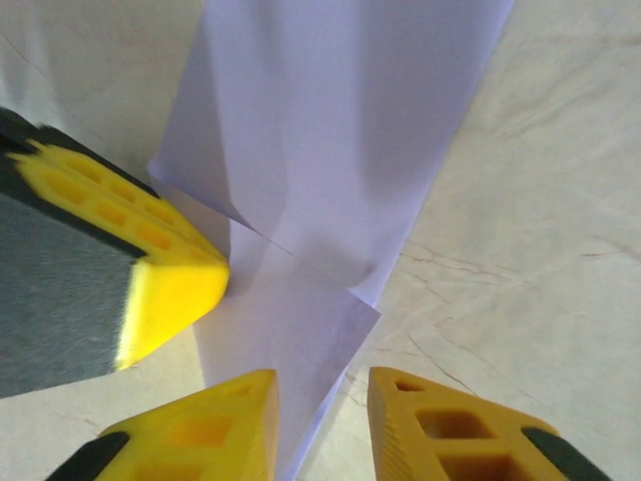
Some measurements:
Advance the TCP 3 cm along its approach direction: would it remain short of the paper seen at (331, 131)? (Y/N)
Y.
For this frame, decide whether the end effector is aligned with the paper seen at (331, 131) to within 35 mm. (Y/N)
N.
